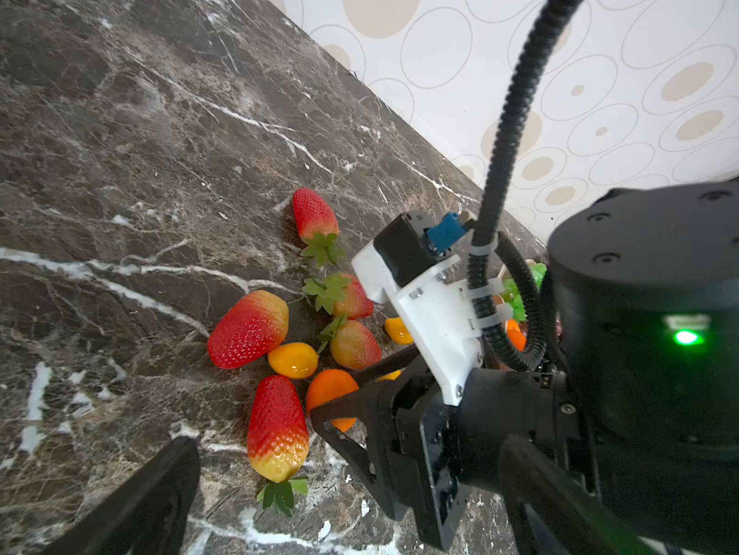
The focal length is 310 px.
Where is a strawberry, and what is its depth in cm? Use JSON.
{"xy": [252, 328], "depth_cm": 20.9}
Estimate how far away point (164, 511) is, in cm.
7.9
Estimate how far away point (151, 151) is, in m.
0.235
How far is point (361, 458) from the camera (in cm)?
18.9
